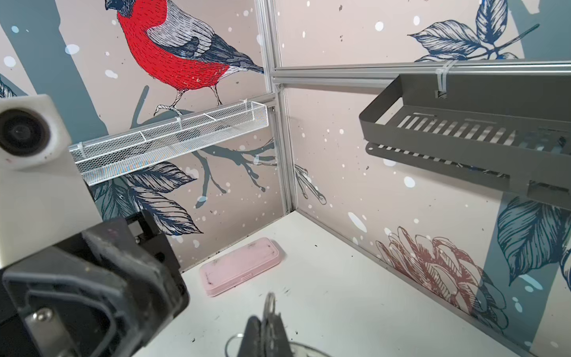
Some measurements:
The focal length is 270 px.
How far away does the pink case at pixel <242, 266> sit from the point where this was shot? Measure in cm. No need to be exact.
67
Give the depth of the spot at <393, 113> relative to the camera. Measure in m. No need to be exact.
0.48
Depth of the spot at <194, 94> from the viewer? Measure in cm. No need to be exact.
67
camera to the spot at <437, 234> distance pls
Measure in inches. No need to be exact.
22
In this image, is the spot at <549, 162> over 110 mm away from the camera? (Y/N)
Y
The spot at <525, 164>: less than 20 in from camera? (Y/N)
Y
